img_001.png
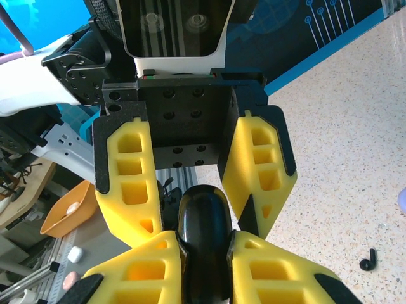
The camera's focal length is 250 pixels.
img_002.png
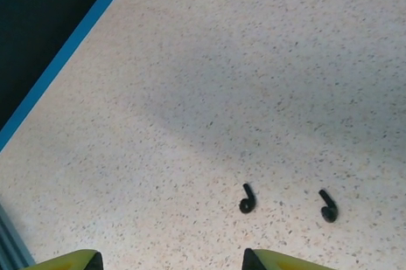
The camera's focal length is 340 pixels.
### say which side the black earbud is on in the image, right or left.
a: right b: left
a: right

